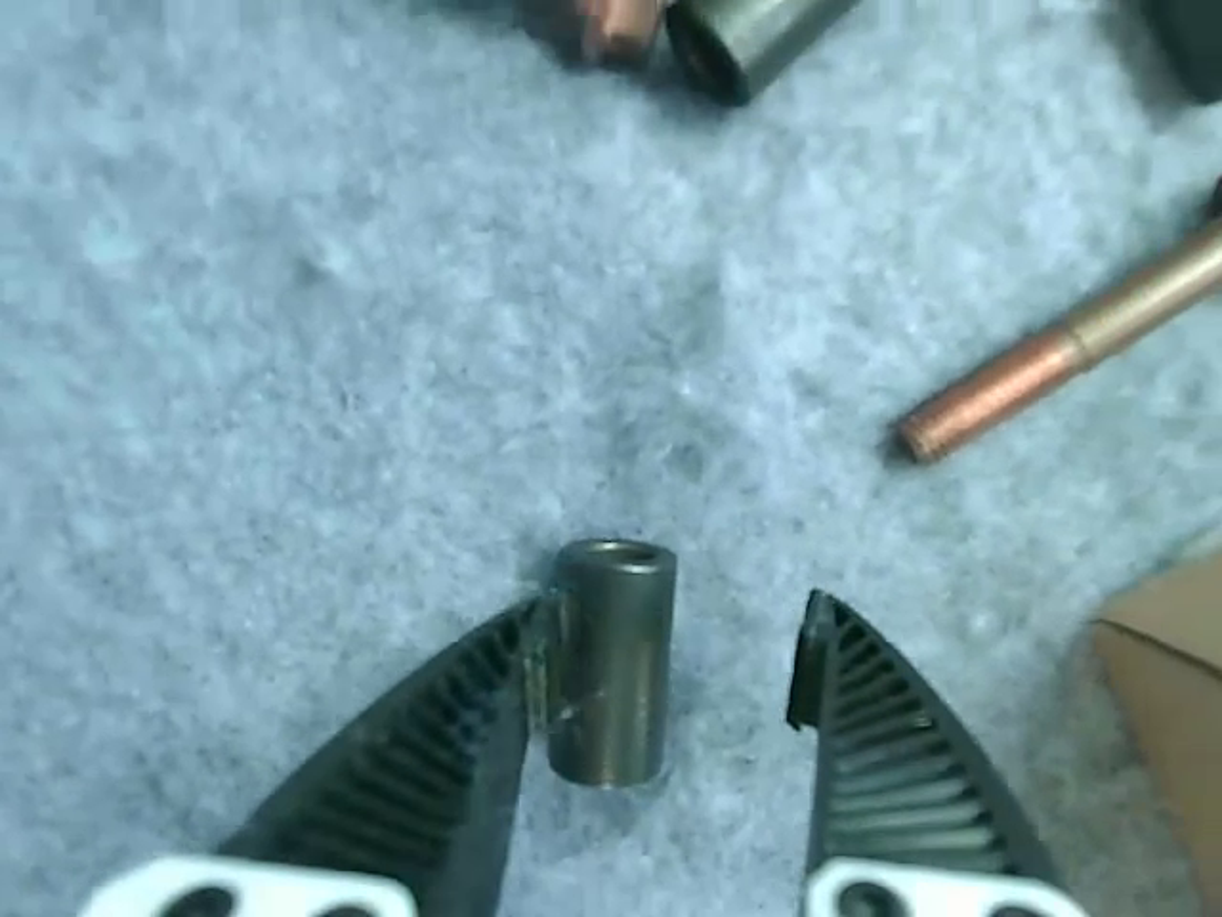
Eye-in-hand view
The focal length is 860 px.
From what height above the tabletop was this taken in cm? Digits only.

13.4

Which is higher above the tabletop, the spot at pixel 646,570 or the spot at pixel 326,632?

spot at pixel 646,570

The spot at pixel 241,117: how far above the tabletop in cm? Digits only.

0.0

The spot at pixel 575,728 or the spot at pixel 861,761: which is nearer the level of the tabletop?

spot at pixel 575,728

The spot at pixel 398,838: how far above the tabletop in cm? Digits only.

5.5

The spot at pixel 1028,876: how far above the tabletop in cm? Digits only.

6.6

